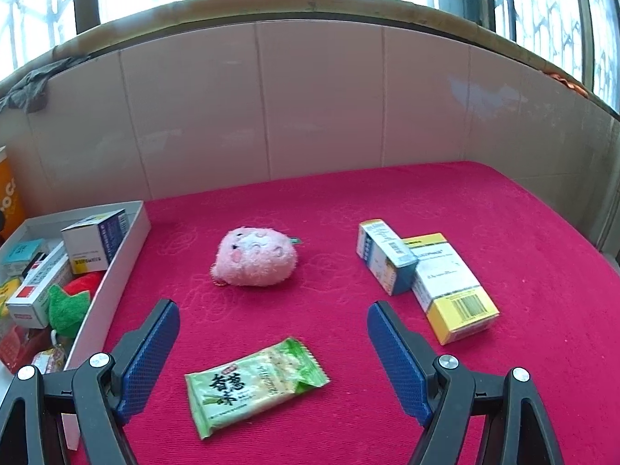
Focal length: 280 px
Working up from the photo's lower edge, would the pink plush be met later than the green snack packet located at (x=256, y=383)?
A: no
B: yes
B

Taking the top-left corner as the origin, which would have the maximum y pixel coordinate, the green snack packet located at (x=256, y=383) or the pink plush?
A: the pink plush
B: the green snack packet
B

